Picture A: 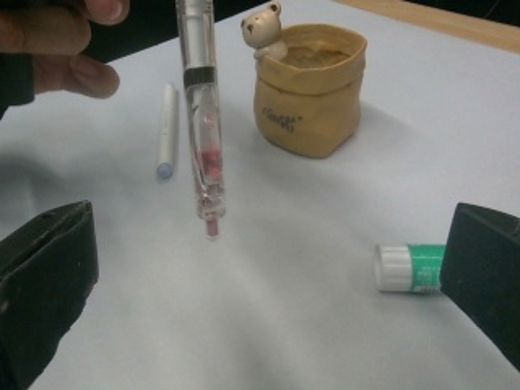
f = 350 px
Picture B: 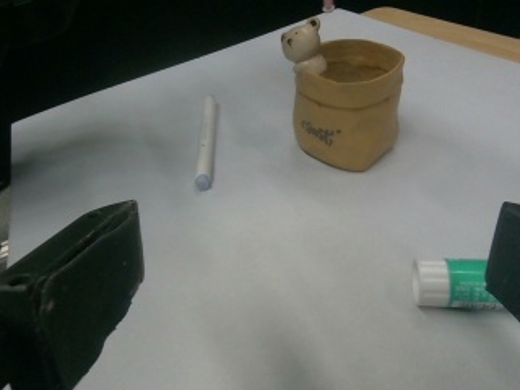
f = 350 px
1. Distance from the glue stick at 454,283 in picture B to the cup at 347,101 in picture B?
From the cup at 347,101 in picture B to the glue stick at 454,283 in picture B it is 12.9 cm.
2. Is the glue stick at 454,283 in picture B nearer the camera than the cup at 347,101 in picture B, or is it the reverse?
Looking at the glue stick at 454,283 in picture B and the cup at 347,101 in picture B, what sits nearer the lens is the glue stick.
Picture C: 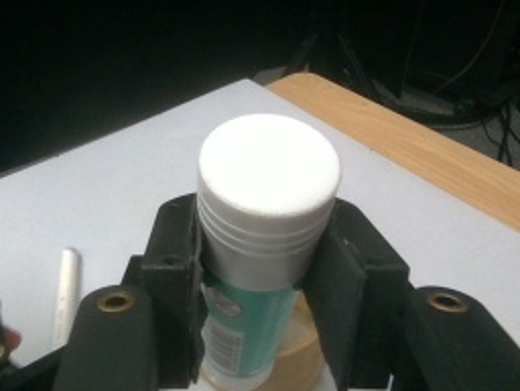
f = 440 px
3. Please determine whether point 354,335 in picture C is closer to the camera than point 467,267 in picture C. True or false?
True
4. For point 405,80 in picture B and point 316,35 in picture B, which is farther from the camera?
Depth comparison of point 405,80 in picture B and point 316,35 in picture B: the farther is point 405,80 in picture B.
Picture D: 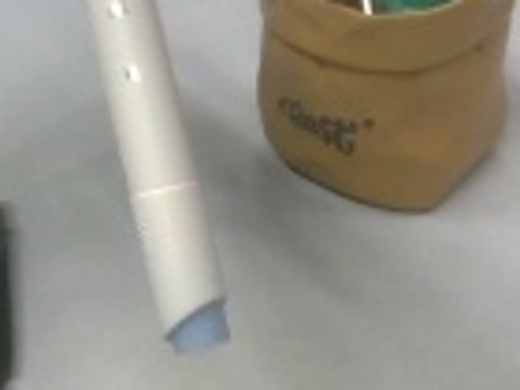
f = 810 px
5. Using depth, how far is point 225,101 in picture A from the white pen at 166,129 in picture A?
The distance from point 225,101 in picture A to the white pen at 166,129 in picture A is 7.4 cm.
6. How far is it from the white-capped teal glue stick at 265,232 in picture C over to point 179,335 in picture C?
The distance of the white-capped teal glue stick at 265,232 in picture C from point 179,335 in picture C is about 2.3 cm.
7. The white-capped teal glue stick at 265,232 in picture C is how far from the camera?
Seen from the camera, the white-capped teal glue stick at 265,232 in picture C lies at a depth of 8.0 cm.
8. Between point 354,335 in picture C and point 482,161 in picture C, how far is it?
The direct distance between point 482,161 in picture C and point 354,335 in picture C works out to 42.8 cm.
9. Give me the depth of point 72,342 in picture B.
The distance from the camera to point 72,342 in picture B is 6.3 cm.
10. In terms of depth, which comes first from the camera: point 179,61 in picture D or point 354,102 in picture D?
In the depth comparison of point 179,61 in picture D and point 354,102 in picture D, the closer one is point 354,102 in picture D.
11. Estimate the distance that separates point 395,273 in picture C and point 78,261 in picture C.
Point 395,273 in picture C and point 78,261 in picture C are 30.5 cm apart.
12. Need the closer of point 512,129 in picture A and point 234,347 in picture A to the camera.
In the comparison between point 512,129 in picture A and point 234,347 in picture A, the closer to the camera is point 234,347 in picture A.
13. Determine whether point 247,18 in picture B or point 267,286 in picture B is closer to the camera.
Between point 247,18 in picture B and point 267,286 in picture B, the lens is nearest to point 267,286 in picture B.
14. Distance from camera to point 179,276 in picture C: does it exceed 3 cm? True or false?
True
